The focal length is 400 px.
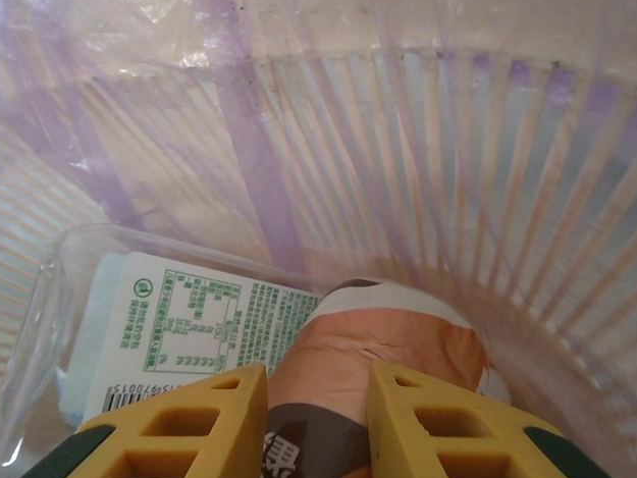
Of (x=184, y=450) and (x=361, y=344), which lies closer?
(x=184, y=450)

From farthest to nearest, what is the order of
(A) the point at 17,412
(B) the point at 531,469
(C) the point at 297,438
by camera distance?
1. (A) the point at 17,412
2. (C) the point at 297,438
3. (B) the point at 531,469

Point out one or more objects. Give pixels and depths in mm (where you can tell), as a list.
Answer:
- bin [450,148]
- orange-labelled bottle [400,341]: 95 mm

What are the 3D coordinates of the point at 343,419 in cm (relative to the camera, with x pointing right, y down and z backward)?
(0.5, 3.8, -8.4)

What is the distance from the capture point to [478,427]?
68 millimetres

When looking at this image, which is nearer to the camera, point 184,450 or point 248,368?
point 184,450

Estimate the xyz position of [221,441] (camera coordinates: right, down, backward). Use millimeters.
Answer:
(-15, 31, -60)

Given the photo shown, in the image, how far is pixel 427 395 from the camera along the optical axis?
0.074 m

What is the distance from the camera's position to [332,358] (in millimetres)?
92

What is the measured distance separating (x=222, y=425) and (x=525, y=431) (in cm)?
4.8

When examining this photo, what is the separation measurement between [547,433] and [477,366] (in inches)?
1.59

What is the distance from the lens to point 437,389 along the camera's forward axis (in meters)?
0.077

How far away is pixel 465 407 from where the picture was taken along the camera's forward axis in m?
0.071

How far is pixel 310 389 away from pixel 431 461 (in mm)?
37

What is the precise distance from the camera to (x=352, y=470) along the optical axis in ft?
0.263

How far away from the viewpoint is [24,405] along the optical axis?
0.175 m

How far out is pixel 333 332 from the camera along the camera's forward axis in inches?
3.81

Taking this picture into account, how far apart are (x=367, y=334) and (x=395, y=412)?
27mm
